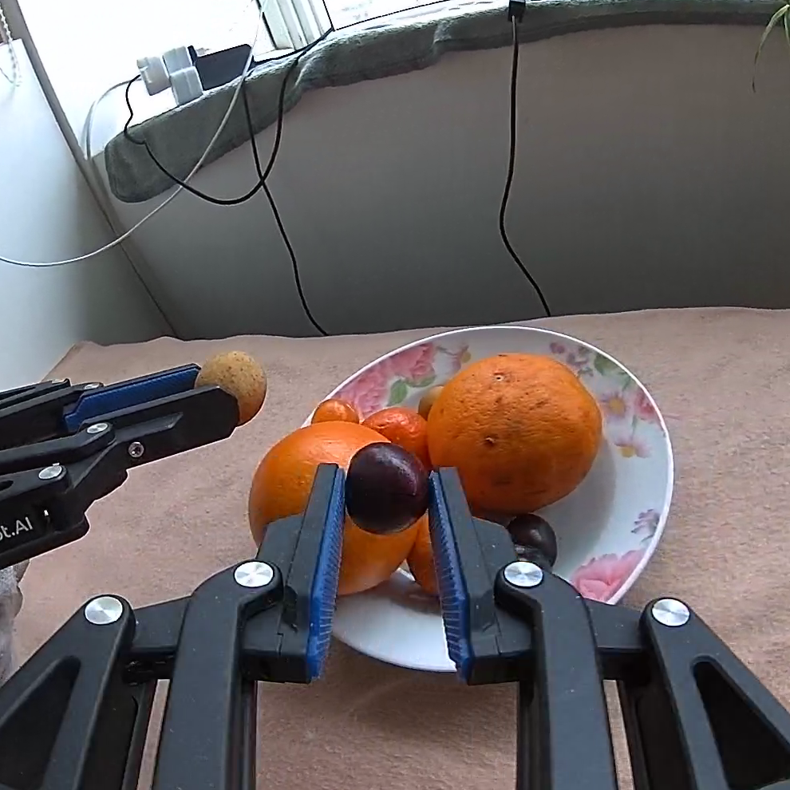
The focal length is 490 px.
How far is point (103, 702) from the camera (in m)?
0.047
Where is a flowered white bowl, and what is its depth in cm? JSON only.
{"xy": [610, 523], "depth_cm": 17.1}
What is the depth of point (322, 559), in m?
0.085
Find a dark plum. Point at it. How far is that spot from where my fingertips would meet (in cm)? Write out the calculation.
Where the fingertips would meet: at (384, 492), depth ≈ 12.9 cm
Dark plum: at (388, 487), depth ≈ 11.5 cm
Ahead = object depth - fingertip depth = 11.5 - 12.9 = -1.4 cm
Right of the fingertips ≈ 0.1 cm
Down from the fingertips ≈ -0.5 cm
Straight-line distance = √(ahead² + right² + down²) = √((-1.4)² + 0.1² + (-0.5)²) = 1.5 cm
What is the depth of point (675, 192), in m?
0.341
